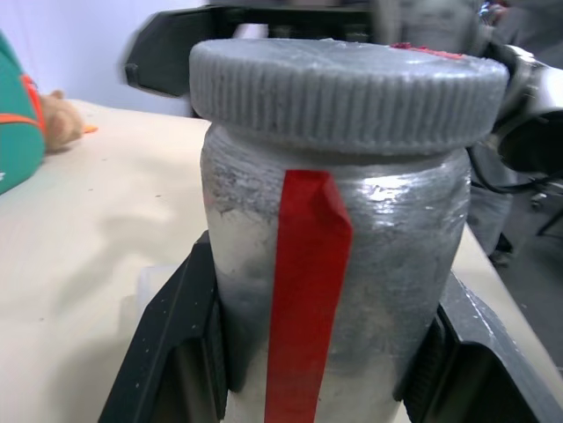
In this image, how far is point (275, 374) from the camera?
6.1 centimetres

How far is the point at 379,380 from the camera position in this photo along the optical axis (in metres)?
0.063

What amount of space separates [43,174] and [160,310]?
41.9 centimetres

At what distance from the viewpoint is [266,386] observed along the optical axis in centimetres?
6.3

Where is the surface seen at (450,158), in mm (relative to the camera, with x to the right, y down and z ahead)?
(28, -9, 56)

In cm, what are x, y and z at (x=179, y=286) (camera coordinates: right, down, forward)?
(-1.9, 1.4, 6.6)

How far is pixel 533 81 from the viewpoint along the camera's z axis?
0.813ft

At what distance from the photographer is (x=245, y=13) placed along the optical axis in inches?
5.31

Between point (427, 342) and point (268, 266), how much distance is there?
0.034m

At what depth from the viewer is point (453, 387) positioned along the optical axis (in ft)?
0.201

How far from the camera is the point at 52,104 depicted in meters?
0.399

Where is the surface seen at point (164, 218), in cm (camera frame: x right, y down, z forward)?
(-11.3, 0.6, 33.6)

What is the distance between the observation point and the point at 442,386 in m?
0.062

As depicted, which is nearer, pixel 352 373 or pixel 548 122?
pixel 352 373

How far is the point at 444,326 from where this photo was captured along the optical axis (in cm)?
6.1

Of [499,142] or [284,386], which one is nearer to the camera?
[284,386]

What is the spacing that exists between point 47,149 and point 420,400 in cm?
48.2

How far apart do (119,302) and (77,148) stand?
31.4 cm

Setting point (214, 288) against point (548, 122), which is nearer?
point (214, 288)

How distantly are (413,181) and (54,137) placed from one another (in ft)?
1.523

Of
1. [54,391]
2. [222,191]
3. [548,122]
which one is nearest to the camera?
[222,191]

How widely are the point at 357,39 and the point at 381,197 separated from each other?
0.104m

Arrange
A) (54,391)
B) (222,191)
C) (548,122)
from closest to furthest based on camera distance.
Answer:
(222,191), (54,391), (548,122)
